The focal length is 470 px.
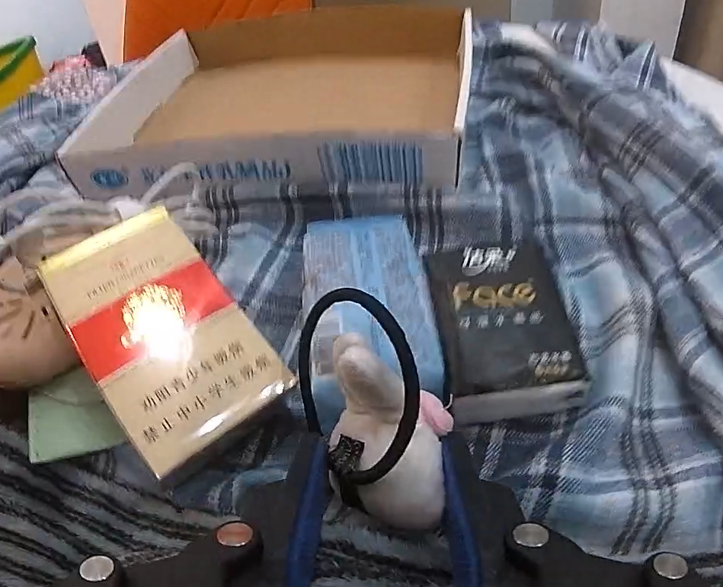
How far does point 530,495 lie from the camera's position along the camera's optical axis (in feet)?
0.394

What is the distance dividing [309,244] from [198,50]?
0.292 metres

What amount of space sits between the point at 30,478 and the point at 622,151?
0.301m

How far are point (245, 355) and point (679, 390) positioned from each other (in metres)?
0.157

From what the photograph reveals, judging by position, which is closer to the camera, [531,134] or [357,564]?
[357,564]

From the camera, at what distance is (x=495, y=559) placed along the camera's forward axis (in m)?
0.070

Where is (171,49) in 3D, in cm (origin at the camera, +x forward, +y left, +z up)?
(33.0, 15.9, 20.6)

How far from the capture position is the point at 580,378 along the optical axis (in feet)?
0.438

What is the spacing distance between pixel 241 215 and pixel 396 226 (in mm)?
91

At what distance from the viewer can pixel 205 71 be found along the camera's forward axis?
1.186ft

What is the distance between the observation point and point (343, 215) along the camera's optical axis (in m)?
0.220

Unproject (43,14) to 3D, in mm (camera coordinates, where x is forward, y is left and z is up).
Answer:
(2174, 2147, 1916)

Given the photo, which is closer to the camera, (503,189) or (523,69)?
(503,189)

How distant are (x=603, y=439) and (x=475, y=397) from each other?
43 mm

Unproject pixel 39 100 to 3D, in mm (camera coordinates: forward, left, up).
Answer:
(365, 329, 203)

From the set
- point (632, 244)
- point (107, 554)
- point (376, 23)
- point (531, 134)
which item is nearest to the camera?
point (107, 554)

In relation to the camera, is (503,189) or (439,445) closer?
(439,445)

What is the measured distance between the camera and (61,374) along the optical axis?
15.1cm

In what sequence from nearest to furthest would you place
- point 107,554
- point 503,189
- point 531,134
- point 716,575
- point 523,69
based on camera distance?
1. point 716,575
2. point 107,554
3. point 503,189
4. point 531,134
5. point 523,69

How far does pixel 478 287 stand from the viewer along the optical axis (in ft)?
0.523

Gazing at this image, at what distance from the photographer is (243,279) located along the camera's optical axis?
200 mm

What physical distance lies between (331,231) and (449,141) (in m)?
0.066

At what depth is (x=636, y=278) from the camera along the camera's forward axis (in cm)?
17.1
